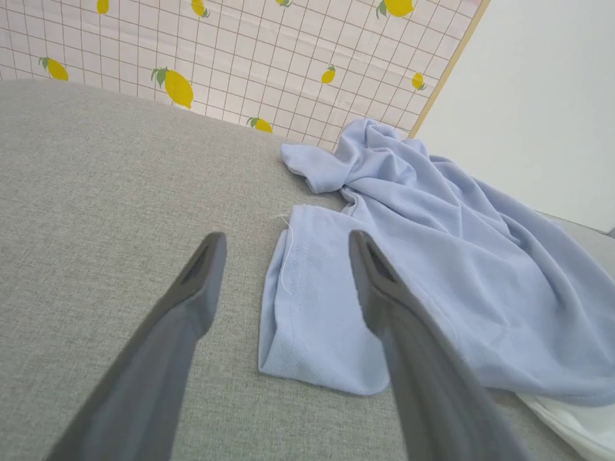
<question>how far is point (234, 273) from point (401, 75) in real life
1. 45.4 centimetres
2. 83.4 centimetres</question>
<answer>2</answer>
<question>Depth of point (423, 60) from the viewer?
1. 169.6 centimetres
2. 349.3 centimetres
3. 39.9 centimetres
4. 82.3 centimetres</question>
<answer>4</answer>
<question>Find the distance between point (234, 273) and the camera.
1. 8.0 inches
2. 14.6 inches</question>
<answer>1</answer>
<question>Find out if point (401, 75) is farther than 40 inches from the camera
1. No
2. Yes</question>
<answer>1</answer>
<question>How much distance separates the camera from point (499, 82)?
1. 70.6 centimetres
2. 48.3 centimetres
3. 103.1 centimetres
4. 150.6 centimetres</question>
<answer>3</answer>
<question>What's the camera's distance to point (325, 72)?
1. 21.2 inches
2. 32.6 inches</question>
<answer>2</answer>
